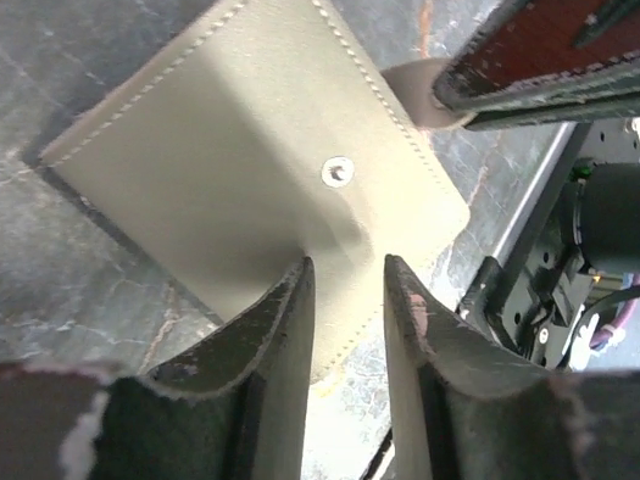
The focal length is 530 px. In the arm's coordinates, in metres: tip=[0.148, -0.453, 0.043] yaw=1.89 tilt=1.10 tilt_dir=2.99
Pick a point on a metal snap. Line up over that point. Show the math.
Metal snap: at (337, 169)
Where the gripper would land: (339, 267)
Gap right in the image ≈ -0.008 m
Gap up in the image ≈ 0.027 m
Image right, in the arm's axes = (cos(yaw), sin(yaw)) = (cos(1.89), sin(1.89)) = (-0.314, 0.949)
Image up, in the arm's axes = (-sin(yaw), cos(yaw)) = (-0.949, -0.314)
Move = gap right × image right + gap up × image up = -0.008 × (-0.314, 0.949) + 0.027 × (-0.949, -0.314) = (-0.023, -0.016) m
Target = tip + move = (0.148, -0.453) + (-0.023, -0.016) = (0.125, -0.469) m
Length of the move = √((-0.023)² + (-0.016)²) = 0.028 m
Lined up before moving (within 0.02 m)? 0.028 ≥ 0.02, so no
